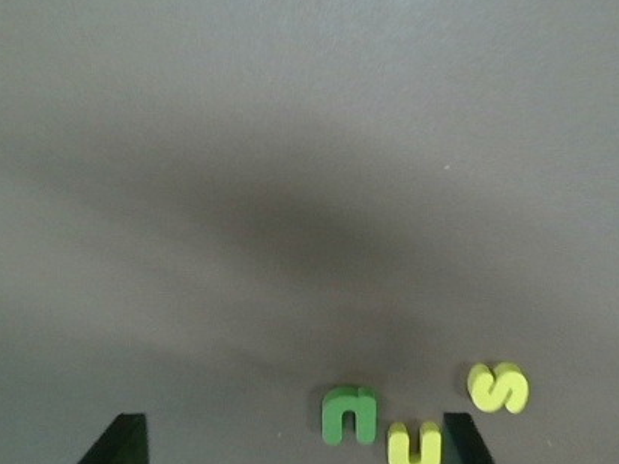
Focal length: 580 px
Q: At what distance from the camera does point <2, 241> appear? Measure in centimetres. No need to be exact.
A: 24
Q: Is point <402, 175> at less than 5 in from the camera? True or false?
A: false
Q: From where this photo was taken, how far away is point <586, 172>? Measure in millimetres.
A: 227
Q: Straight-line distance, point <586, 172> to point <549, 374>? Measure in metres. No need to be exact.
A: 0.09
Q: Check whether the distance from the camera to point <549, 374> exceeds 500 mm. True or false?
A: false
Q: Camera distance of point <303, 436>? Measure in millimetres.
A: 262
